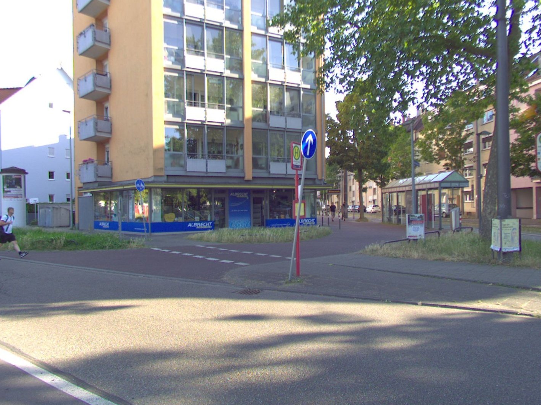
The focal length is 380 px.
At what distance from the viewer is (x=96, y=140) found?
80.4ft

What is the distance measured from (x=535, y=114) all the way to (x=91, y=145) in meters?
32.0

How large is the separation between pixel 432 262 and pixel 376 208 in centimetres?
5759

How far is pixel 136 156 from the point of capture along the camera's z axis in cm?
2167

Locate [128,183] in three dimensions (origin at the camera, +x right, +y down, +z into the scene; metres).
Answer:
(-8.36, -1.07, 22.26)

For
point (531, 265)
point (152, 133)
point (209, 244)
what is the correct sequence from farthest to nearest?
point (152, 133) → point (209, 244) → point (531, 265)

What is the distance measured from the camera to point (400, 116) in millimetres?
15229

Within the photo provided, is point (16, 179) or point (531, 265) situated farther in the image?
point (16, 179)

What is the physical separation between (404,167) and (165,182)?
41.8 metres

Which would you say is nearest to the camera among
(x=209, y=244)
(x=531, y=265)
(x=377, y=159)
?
(x=531, y=265)

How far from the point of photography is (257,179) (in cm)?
2252

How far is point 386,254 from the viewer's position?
12583 millimetres

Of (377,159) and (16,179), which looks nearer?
(16,179)

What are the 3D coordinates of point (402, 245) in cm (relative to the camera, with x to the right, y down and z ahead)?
(477, 153, 1410)

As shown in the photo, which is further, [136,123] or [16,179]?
[16,179]

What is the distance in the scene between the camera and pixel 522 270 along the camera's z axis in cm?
961

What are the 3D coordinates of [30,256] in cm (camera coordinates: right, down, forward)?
(-849, 185, 1321)

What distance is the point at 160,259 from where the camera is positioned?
12115 millimetres

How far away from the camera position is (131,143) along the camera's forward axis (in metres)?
22.1

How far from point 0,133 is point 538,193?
2149 inches

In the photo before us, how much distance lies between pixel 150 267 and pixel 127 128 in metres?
14.3

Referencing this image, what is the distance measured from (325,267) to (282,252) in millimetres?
3514

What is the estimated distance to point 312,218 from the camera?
25.3 m
